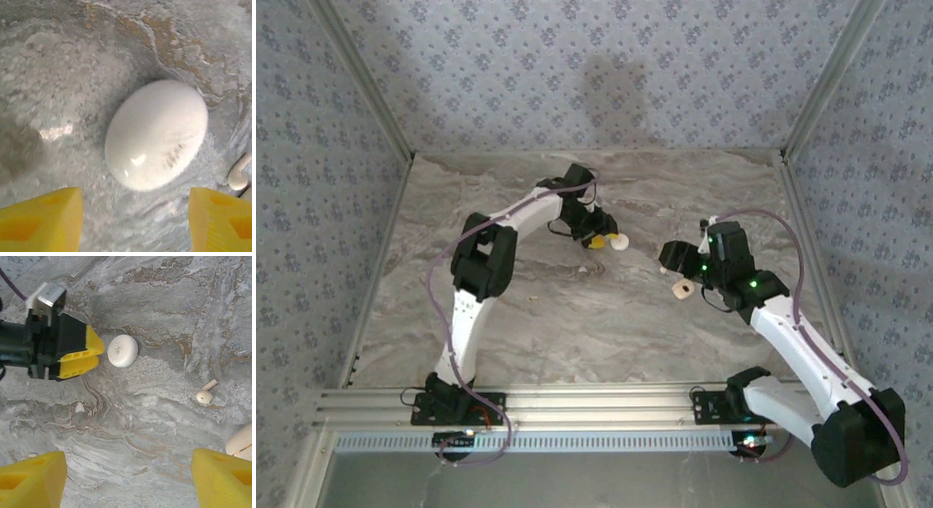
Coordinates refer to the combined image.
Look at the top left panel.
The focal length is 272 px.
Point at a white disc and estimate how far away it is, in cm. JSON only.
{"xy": [157, 133], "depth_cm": 10.4}
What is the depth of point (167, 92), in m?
0.101
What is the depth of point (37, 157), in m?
0.099
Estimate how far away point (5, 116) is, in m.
0.085
